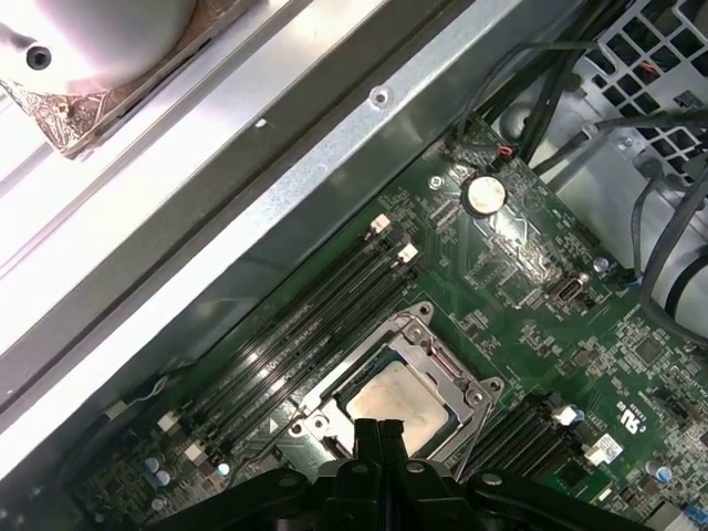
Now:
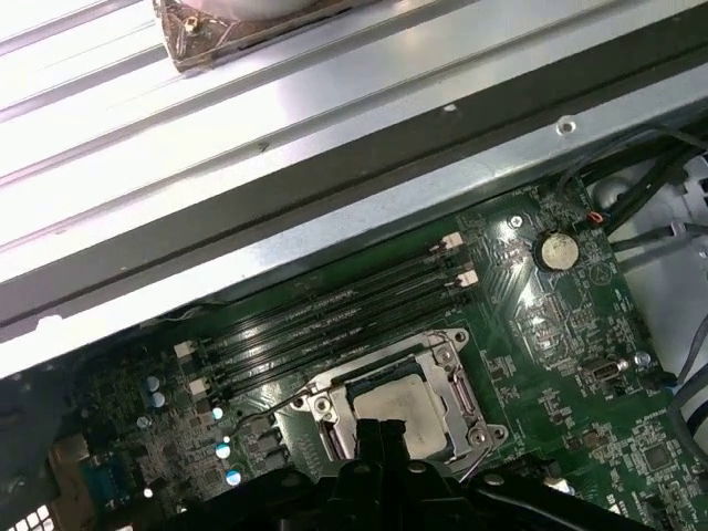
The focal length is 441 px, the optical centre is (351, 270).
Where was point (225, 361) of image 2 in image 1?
[213, 416]
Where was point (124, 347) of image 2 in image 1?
[113, 441]
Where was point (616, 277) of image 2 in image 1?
[549, 197]
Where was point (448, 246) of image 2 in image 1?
[378, 229]
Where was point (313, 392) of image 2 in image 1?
[306, 414]
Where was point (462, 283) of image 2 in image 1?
[405, 259]
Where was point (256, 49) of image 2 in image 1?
[135, 111]
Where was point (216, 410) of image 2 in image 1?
[221, 467]
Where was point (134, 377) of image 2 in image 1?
[134, 465]
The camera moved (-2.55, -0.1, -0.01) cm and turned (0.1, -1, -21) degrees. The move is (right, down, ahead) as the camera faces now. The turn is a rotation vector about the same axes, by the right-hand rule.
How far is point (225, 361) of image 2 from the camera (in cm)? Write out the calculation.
In image 1: (213, 416)
Lens distortion: small
Corrected for the turn = (213, 416) rotated by (-0.1, 1, 21) degrees = (178, 358)
Shift in x = 178 - 225 = -47 px
Pixels from centre = 178 - 351 = -173 px
Depth = (focal length * move right - pixels from centre * move ahead) / shift = (441 * (-2.55) - (-173) * (-0.01)) / (-47) = (-1124.55 - 1.73) / (-47) = -1126.28 / (-47) = 24.0 cm
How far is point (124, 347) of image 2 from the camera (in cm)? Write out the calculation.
In image 1: (113, 441)
Lens distortion: small
Corrected for the turn = (113, 441) rotated by (-0.1, 1, 21) degrees = (78, 346)
Shift in x = 78 - 124 = -46 px
Pixels from centre = 78 - 351 = -273 px
Depth = (focal length * move right - pixels from centre * move ahead) / shift = (441 * (-2.55) - (-273) * (-0.01)) / (-46) = (-1124.55 - 2.73) / (-46) = -1127.28 / (-46) = 24.5 cm
